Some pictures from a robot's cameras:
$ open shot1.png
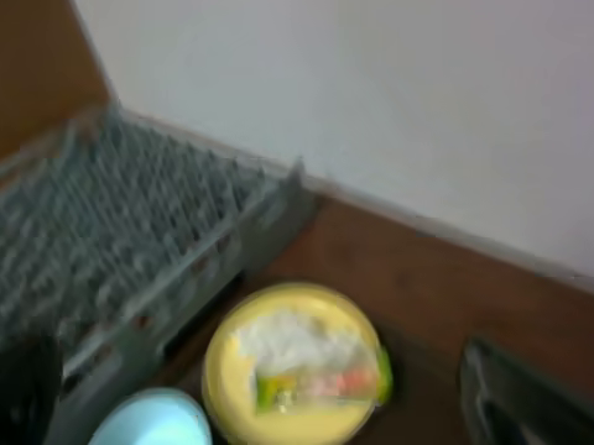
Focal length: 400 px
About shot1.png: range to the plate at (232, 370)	446 mm.
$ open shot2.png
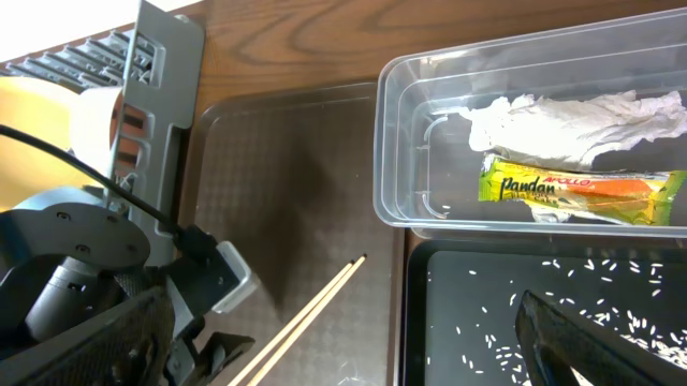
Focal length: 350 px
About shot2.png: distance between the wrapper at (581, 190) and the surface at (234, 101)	397 mm.
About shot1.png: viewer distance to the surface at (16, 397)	76 mm.
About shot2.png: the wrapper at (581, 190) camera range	273 mm.
